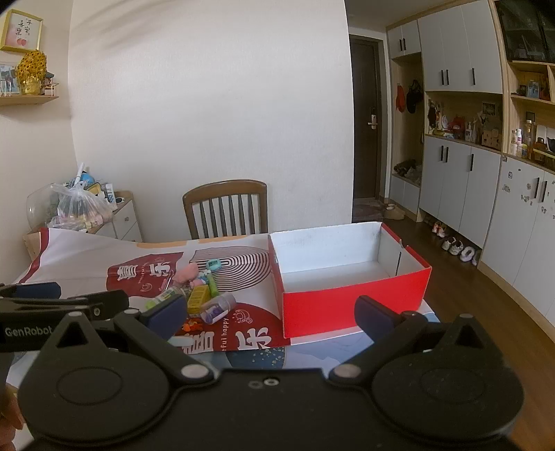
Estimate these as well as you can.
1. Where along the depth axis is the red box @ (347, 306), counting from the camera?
roughly 40.2 cm
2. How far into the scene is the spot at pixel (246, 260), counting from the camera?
roughly 65.4 cm
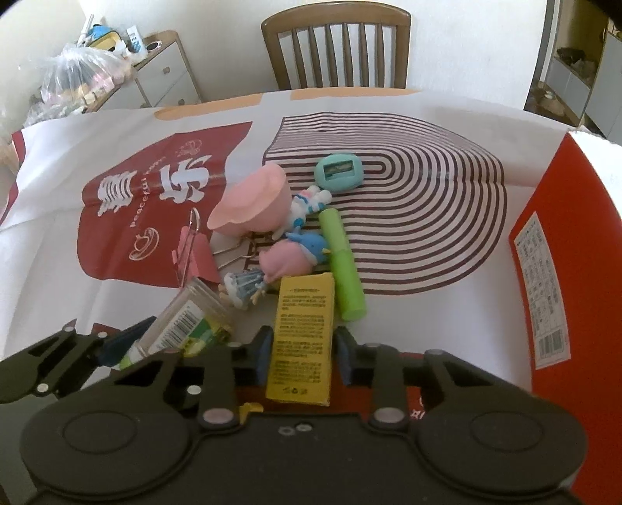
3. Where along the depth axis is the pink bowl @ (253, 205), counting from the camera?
roughly 19.8 cm
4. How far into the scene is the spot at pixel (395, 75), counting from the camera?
roughly 77.8 cm
